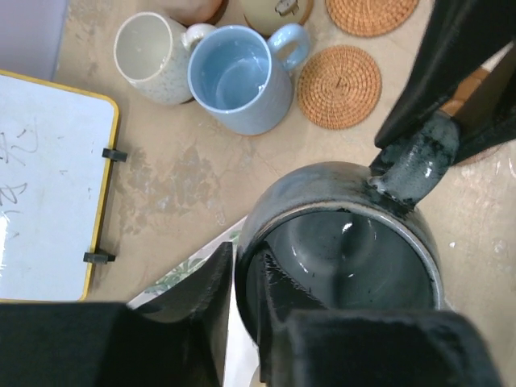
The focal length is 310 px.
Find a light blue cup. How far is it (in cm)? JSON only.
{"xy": [239, 81], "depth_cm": 39.9}
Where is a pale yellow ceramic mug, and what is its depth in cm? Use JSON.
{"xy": [153, 48], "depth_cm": 38.3}
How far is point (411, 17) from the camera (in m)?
0.355
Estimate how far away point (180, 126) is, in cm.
43.4
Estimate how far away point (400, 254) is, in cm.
15.7
